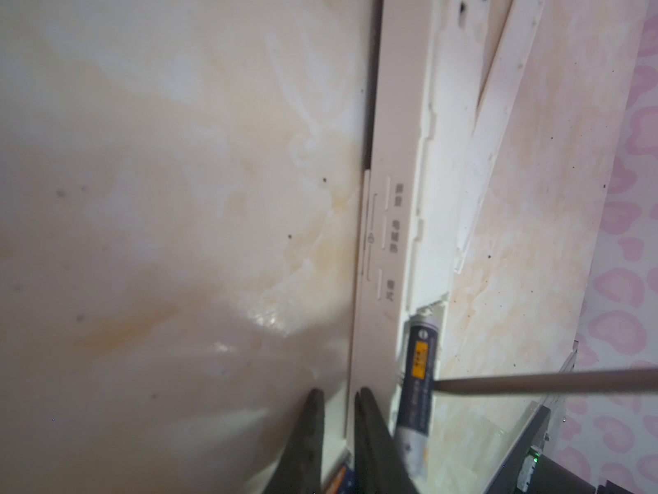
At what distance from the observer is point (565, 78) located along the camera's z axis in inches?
8.06

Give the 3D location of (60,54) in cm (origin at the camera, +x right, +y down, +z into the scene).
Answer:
(-4.4, -3.0, 4.7)

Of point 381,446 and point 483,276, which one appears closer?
point 381,446

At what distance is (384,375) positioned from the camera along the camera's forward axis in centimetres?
9.1

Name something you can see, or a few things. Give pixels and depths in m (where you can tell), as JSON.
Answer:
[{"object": "thin metal screwdriver shaft", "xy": [594, 379]}, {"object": "removed white back cover", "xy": [497, 128], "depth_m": 0.144}, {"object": "slim white remote control", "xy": [399, 204], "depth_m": 0.080}, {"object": "dark blue battery", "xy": [417, 375], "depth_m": 0.084}]

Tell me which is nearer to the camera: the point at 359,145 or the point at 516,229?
the point at 359,145

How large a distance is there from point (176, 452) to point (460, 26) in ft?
0.418

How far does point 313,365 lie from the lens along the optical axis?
0.094m

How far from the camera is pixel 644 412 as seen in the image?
1.477 feet

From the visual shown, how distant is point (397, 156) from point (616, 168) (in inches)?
23.61

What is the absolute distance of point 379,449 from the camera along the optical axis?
0.065m

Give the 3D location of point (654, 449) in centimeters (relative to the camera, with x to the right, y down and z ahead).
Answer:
(55.0, 31.9, 44.6)

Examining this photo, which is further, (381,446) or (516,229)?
(516,229)

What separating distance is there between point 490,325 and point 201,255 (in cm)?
20.0

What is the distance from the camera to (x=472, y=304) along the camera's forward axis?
168 mm

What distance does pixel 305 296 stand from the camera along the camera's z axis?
3.42 inches

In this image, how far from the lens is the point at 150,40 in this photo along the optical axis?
5.4 cm
